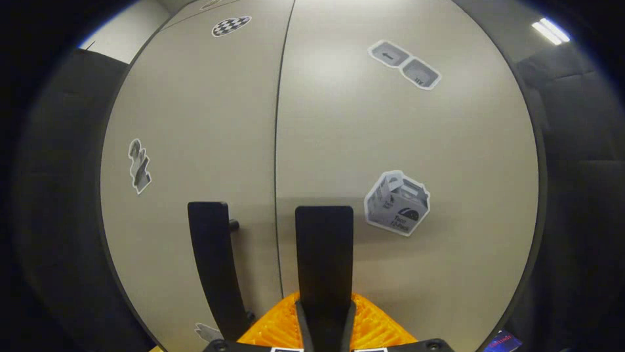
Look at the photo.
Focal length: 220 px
[request] More than 10 cm between the camera and the point at (x=331, y=158)? True or false?
[reply] True
[request] What is the depth value of the point at (x=457, y=287)? I need it in centimetres.
[reply] 14.3
[request] Can you estimate how far the point at (x=331, y=158) is from the point at (x=371, y=307)? I need it in centimetres.
[reply] 12.2
[request] The point at (x=170, y=265) is how far from the camera? I need it in centimetres.
[reply] 18.3
